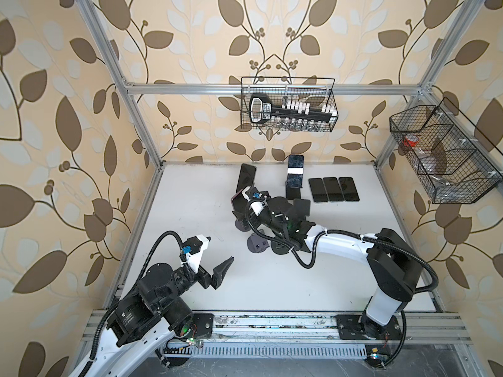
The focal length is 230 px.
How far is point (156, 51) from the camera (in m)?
0.851
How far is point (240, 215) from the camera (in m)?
0.738
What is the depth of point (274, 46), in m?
0.832
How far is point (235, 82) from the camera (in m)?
0.926
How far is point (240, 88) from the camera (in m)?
0.914
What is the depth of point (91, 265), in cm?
77.9
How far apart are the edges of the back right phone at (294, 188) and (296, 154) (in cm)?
15.4
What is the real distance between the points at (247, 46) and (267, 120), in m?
0.267
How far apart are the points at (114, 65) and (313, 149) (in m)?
0.925
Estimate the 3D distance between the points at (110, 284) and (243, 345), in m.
0.559
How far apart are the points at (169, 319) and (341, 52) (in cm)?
105.1
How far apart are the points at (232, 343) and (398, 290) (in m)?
0.523
